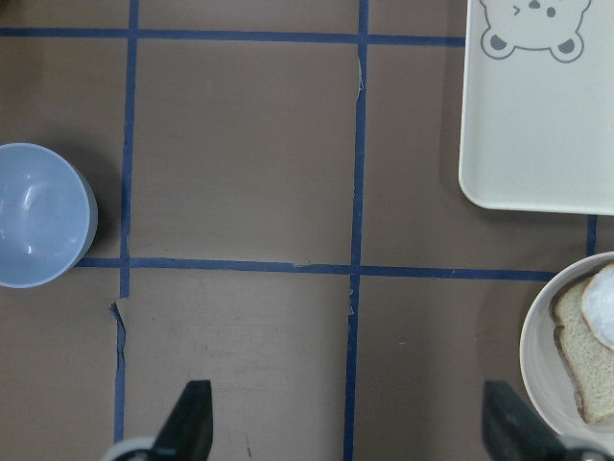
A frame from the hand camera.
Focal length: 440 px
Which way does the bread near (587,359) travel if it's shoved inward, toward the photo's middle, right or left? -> Left
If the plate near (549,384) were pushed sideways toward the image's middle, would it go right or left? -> Left
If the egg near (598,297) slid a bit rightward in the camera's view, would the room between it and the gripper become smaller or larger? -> Larger
